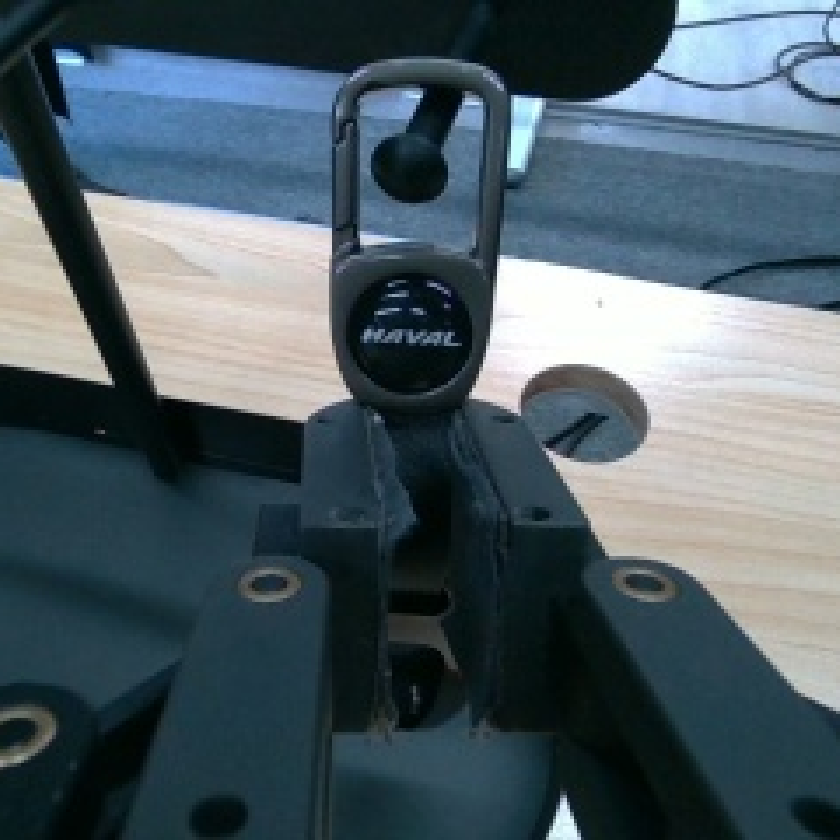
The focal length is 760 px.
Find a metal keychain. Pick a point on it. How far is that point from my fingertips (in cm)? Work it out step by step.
Where the fingertips would meet: pixel (405, 464), depth ≈ 11.2 cm
Metal keychain: pixel (411, 288), depth ≈ 9.9 cm
Ahead = object depth − fingertip depth = 9.9 − 11.2 = -1.3 cm
Right of the fingertips ≈ 0.0 cm
Down from the fingertips ≈ -2.4 cm
Distance = √(ahead² + right² + down²) = √((-1.3)² + 0.0² + (-2.4)²) = 2.7 cm
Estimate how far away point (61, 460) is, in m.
0.287
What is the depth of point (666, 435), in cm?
29.1
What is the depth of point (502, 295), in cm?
34.3
